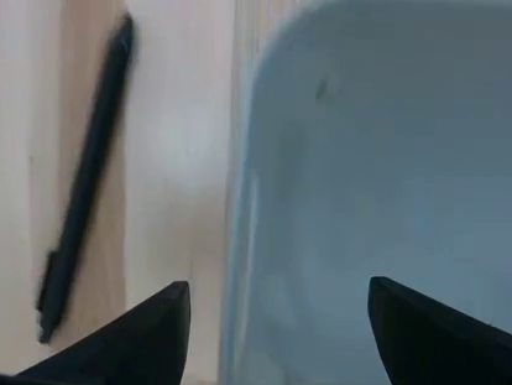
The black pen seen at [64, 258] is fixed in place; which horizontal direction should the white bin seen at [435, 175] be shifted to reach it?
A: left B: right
A
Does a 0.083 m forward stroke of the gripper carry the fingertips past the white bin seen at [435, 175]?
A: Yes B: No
A
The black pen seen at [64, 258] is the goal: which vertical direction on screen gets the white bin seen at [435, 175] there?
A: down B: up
A
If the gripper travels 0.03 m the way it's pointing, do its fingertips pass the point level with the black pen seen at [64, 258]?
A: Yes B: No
B
